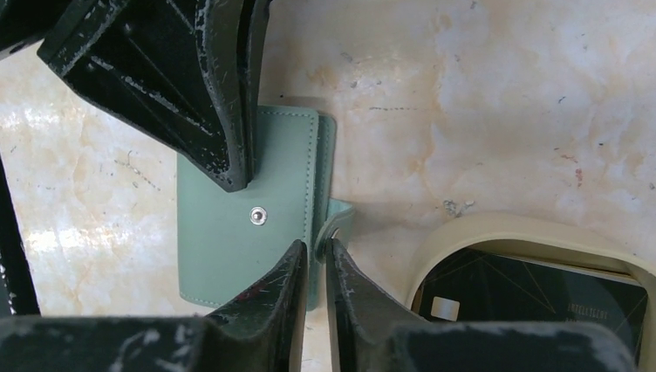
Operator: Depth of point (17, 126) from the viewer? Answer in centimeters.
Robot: 22.4cm
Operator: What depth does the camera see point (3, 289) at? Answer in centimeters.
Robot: 24.8cm
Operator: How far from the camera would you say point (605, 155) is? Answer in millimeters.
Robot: 162mm
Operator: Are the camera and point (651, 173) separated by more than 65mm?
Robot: Yes
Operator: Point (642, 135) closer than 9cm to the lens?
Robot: No
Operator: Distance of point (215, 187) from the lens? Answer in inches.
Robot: 7.3in
